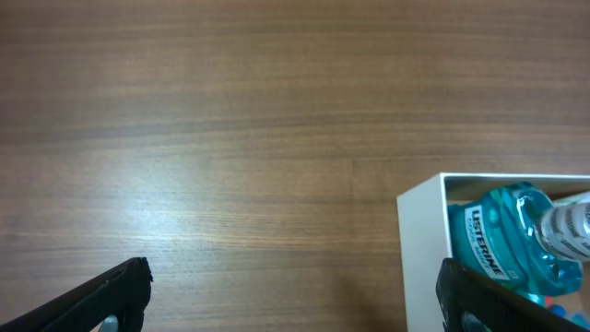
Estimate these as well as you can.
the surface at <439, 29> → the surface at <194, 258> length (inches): 16.9
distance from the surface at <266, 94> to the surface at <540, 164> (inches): 13.4
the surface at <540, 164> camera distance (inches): 13.8
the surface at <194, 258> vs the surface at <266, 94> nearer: surface at <194, 258>
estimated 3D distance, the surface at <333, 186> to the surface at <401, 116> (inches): 4.9
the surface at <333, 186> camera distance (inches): 13.4
